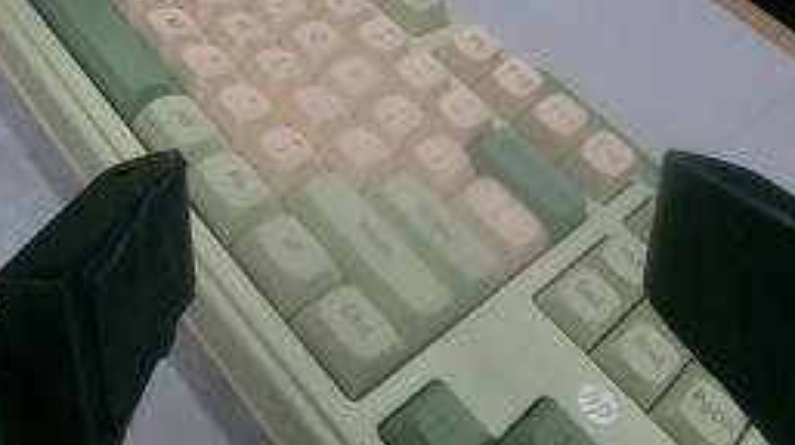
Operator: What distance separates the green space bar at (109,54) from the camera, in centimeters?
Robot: approx. 18.5cm
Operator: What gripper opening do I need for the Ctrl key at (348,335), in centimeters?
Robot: approx. 2.2cm
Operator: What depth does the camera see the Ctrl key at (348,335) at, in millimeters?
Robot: approx. 148mm
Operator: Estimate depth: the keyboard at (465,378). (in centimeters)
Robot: approx. 15.5cm
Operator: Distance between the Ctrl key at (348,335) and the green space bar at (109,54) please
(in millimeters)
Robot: approx. 103mm
